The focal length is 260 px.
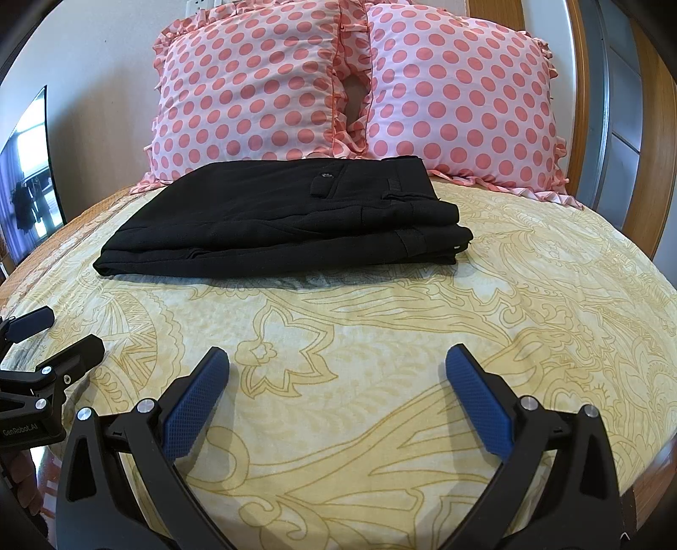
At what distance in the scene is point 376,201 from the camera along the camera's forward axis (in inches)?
7.64

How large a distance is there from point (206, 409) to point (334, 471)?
0.174 feet

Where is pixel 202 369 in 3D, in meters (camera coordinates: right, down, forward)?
(-0.053, 0.037, 0.087)

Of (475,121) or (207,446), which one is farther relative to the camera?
(475,121)

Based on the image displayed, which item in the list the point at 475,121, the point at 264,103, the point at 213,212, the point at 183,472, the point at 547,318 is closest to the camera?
the point at 183,472

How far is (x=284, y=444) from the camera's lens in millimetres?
83

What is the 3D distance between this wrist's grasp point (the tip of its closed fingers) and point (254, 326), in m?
0.05

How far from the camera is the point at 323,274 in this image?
17.2cm

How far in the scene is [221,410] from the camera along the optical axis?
9.3cm

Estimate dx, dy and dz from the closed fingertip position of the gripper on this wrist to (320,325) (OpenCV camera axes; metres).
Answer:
(-0.010, -0.010, 0.007)

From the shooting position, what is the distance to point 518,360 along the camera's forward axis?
0.349 feet

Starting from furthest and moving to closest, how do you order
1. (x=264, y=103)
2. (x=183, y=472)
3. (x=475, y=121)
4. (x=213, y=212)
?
(x=264, y=103) → (x=475, y=121) → (x=213, y=212) → (x=183, y=472)

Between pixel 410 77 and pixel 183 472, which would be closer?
pixel 183 472

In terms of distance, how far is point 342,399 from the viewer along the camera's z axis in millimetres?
101

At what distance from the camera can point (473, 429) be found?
0.273ft

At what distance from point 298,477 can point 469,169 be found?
454mm

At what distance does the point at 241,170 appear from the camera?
1.006ft

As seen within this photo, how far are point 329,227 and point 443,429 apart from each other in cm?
12.9

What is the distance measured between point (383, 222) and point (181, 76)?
56.2cm

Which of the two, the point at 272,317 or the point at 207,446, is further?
the point at 272,317

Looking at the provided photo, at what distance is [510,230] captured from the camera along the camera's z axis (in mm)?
233

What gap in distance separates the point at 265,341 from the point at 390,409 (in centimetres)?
6.9

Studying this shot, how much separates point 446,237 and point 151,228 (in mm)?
231

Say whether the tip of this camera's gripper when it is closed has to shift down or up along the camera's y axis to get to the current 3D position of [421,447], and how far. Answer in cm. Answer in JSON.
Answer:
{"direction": "down", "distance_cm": 3.0}

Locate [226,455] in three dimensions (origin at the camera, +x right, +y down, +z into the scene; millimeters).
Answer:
(-43, 70, 76)

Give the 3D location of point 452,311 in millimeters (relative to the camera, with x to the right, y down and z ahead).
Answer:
(67, 21, 141)

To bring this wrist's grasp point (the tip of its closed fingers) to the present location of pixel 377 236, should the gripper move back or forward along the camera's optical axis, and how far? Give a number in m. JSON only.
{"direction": "forward", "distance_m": 0.031}
